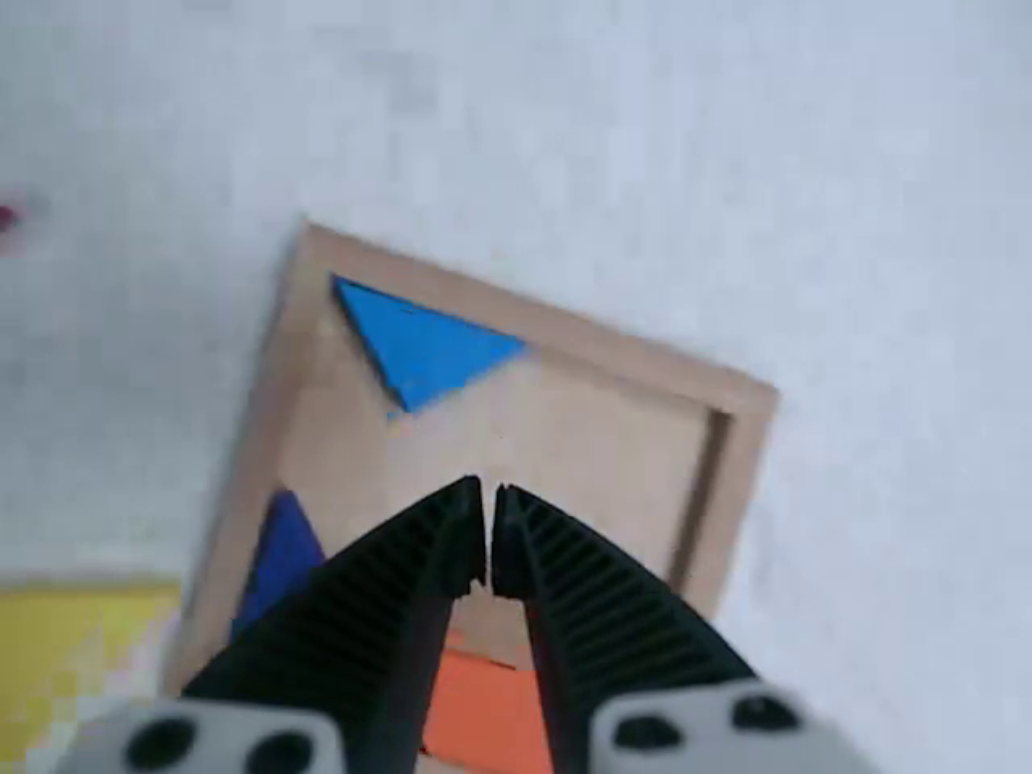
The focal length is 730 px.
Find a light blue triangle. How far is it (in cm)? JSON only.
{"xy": [423, 349], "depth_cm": 17.5}
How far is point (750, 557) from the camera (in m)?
0.190
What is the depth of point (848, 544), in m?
0.192
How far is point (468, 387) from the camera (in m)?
0.181
